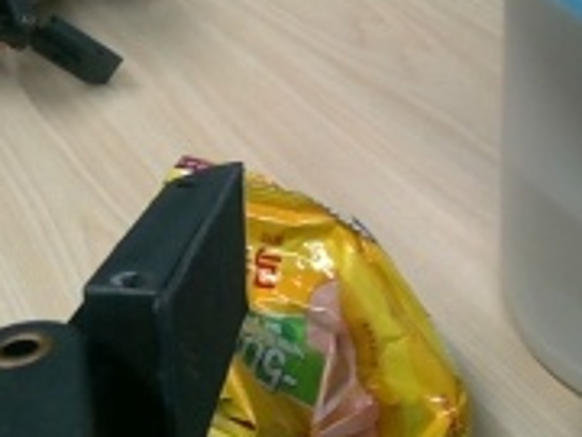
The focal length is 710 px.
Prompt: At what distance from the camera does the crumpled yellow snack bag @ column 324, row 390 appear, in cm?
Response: It's 19.4 cm away.

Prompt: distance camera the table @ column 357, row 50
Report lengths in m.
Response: 0.371 m from the camera.

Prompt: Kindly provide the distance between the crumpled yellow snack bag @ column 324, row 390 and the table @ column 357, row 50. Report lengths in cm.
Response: Just about 22.5 cm.

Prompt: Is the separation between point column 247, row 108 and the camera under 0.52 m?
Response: yes

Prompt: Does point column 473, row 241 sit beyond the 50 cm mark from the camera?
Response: no

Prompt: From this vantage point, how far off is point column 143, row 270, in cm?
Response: 7.5 cm.

